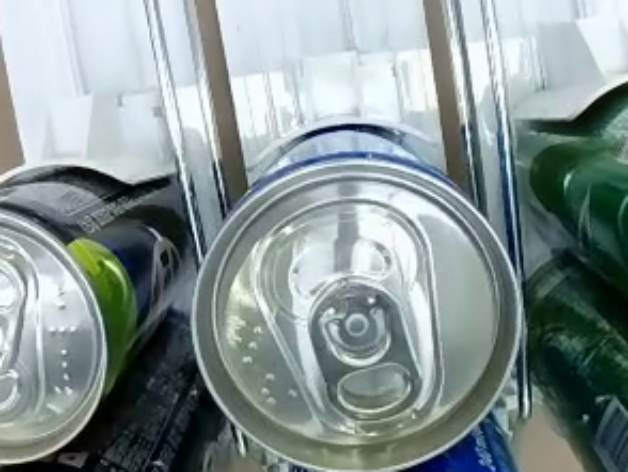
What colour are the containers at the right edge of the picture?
Dark green
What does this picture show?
Drink cans lying on their sides with their lids facing the camera, separated by clear plastic dividers, with green bottles or cans on the right.
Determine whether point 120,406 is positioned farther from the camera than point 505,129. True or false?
false
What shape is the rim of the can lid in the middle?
Round
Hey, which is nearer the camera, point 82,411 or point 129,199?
point 82,411
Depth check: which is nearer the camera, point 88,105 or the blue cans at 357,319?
the blue cans at 357,319
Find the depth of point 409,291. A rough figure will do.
115 mm
